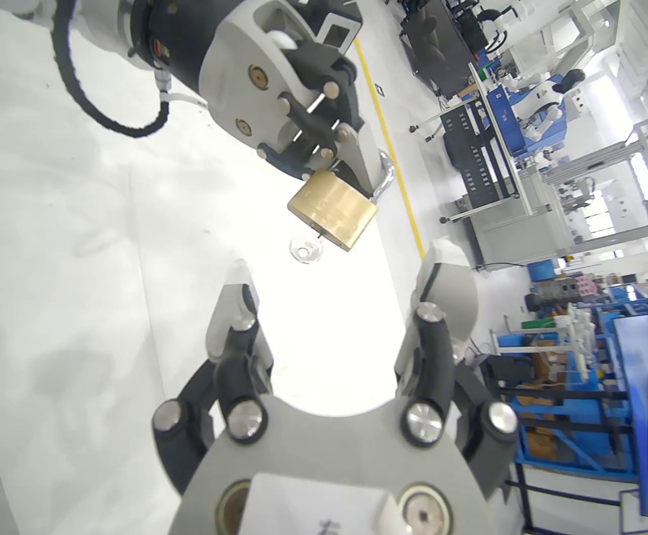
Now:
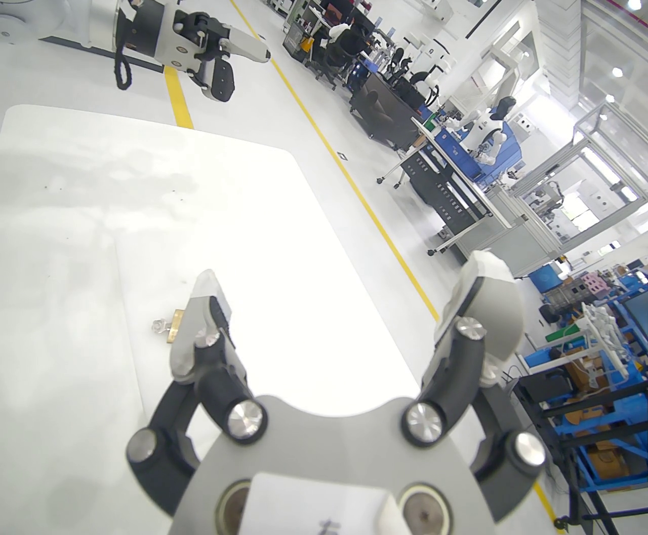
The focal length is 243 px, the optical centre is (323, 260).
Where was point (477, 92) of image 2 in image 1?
[542, 50]
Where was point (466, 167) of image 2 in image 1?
[510, 138]
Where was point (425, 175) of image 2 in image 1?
[463, 133]
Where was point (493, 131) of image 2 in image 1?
[550, 104]
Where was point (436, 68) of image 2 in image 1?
[511, 10]
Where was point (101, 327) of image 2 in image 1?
[113, 273]
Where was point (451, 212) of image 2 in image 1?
[477, 183]
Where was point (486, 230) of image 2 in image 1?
[506, 211]
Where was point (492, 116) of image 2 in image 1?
[554, 87]
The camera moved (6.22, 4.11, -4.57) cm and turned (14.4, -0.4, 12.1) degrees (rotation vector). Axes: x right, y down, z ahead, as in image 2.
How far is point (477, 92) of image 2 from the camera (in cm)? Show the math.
Match in image 1: (542, 50)
Lens distortion: too large to triangulate
Depth by eye ~ 549.9 cm
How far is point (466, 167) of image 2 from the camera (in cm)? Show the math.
Match in image 1: (510, 138)
Lens distortion: too large to triangulate
Depth by eye ~ 240.7 cm
